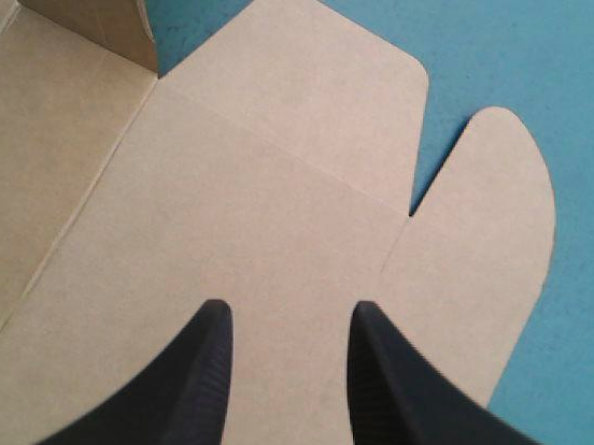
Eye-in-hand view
| Distance (point (331, 148), point (215, 410)) (cm) | 26.3 |
| range point (211, 433) to point (461, 33) (cm) | 34.0 |
| point (297, 304) ↔ point (31, 272) distance (cm) | 16.1 |
| camera proximity point (480, 124) vs point (31, 272) | point (31, 272) |
| depth of point (331, 148) (cm) | 34.9 |
